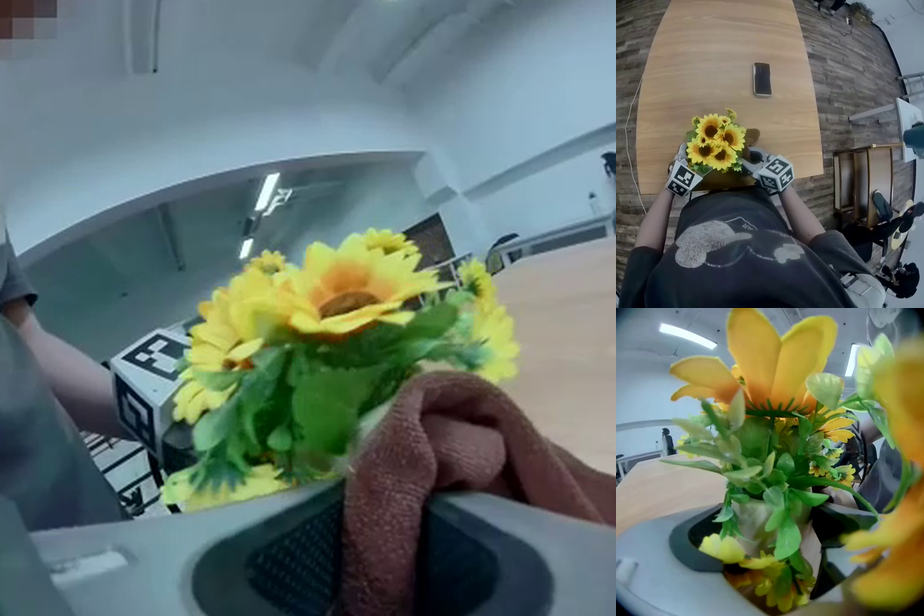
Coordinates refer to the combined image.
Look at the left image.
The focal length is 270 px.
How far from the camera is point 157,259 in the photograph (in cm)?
567.9

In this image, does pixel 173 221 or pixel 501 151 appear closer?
pixel 501 151

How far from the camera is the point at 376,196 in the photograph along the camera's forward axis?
4141mm

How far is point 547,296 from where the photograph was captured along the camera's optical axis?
1.142 ft

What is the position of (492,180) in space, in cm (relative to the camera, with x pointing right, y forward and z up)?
(200.4, 250.0, 156.0)

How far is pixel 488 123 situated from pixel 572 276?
2994 mm

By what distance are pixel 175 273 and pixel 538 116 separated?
659.7 cm

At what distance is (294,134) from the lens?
7.433 feet

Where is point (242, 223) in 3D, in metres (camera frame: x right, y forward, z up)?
(-1.369, 5.665, 1.741)

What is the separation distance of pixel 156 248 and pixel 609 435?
6.339m

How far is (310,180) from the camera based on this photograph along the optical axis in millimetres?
4445

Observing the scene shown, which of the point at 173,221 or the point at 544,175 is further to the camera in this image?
the point at 173,221

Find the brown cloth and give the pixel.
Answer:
[431,442]

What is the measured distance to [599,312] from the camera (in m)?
0.207

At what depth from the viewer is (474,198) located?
9.136 feet

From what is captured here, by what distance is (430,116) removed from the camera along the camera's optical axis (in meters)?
2.759

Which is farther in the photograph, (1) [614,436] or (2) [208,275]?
(2) [208,275]

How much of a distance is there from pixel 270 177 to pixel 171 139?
6.490 feet
